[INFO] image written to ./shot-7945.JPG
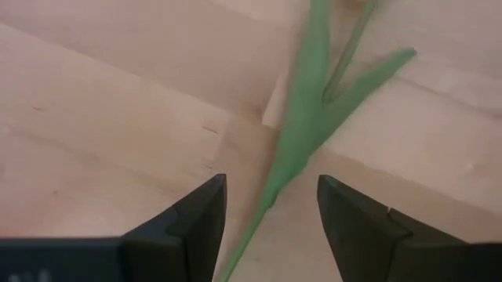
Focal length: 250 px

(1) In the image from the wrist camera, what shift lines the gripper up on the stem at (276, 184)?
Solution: Right by 0.3 centimeters, then down by 1.2 centimeters.
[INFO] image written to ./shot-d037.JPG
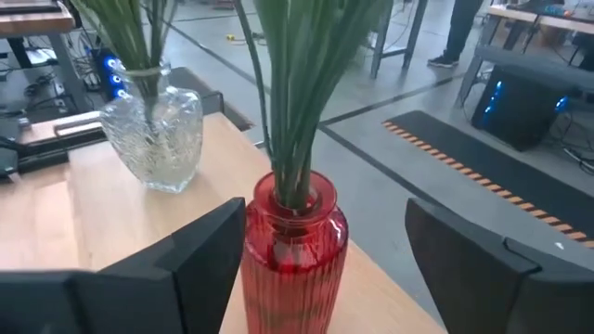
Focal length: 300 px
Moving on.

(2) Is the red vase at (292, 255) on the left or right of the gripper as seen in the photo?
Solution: Left.
